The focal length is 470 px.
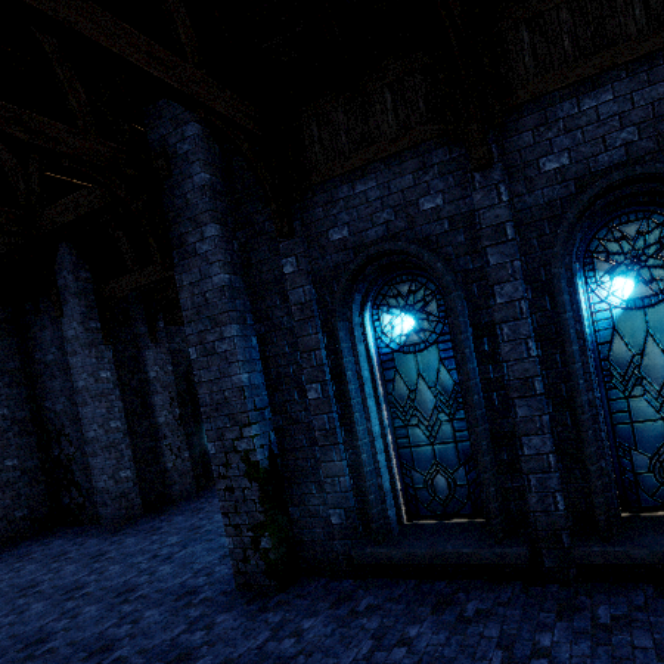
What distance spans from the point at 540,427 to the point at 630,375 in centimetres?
127

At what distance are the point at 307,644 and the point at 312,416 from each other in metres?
3.03

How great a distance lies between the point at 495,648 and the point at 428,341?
12.7 ft

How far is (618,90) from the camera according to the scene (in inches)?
204

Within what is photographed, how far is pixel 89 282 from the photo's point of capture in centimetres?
1504

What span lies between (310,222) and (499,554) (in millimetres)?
5294

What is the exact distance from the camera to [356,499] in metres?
6.93

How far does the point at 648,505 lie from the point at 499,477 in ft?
6.01

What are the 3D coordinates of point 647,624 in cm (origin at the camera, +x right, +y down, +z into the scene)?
(323, 300, 425)

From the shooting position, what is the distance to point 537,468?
5535 mm

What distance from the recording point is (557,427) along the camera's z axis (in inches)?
216

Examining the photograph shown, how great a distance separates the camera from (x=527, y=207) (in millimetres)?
5682

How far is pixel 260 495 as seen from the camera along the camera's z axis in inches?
284

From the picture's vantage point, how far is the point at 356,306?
22.7 ft

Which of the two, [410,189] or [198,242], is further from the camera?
[198,242]

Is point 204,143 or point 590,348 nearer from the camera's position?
point 590,348

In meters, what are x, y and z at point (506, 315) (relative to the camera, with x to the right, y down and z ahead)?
(2.21, -0.21, 5.74)

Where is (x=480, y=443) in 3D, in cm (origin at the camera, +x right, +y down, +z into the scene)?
(189, 141, 570)

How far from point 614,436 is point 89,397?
13.7 m

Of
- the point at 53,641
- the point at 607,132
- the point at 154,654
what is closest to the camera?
the point at 607,132

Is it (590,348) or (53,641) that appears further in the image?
(53,641)

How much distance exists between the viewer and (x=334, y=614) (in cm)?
600

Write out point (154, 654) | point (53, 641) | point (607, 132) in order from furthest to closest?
point (53, 641), point (154, 654), point (607, 132)
